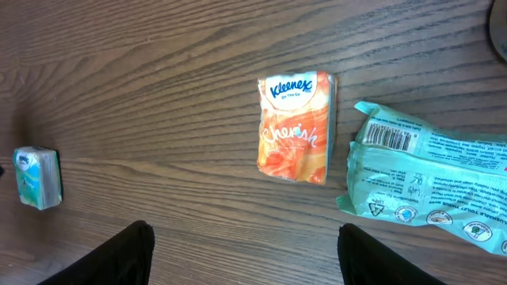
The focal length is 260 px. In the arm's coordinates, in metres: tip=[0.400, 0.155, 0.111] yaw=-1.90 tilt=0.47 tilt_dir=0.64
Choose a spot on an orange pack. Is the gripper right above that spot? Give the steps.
Orange pack: at (295, 130)
Spot straight below the gripper: (303, 170)
Error right in the image ≈ -0.006 m
Error up in the image ≈ 0.027 m
Image right, in the arm's axes = (cos(yaw), sin(yaw)) = (cos(-1.90), sin(-1.90)) = (-0.323, -0.946)
Image up, in the arm's axes = (-sin(yaw), cos(yaw)) = (0.946, -0.323)
Move = error right × image right + error up × image up = -0.006 × (-0.323, -0.946) + 0.027 × (0.946, -0.323) = (0.027, -0.003) m
New position = tip + move = (0.400, 0.155) + (0.027, -0.003) = (0.427, 0.152) m
Length of the move = √(0.027² + (-0.003)²) = 0.027 m
Lined up (within 0.02 m)? 0.027 ≥ 0.02, so no
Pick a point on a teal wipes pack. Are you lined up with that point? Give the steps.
Teal wipes pack: at (432, 186)
Spot straight below the gripper: (303, 170)
Error right in the image ≈ 0.077 m
Error up in the image ≈ -0.001 m
Image right, in the arm's axes = (cos(yaw), sin(yaw)) = (cos(-1.90), sin(-1.90)) = (-0.323, -0.946)
Image up, in the arm's axes = (-sin(yaw), cos(yaw)) = (0.946, -0.323)
Move = error right × image right + error up × image up = 0.077 × (-0.323, -0.946) + (-0.001) × (0.946, -0.323) = (-0.026, -0.073) m
New position = tip + move = (0.400, 0.155) + (-0.026, -0.073) = (0.374, 0.082) m
Length of the move = √((-0.026)² + (-0.073)²) = 0.077 m
Lined up (within 0.02 m)? 0.077 ≥ 0.02, so no
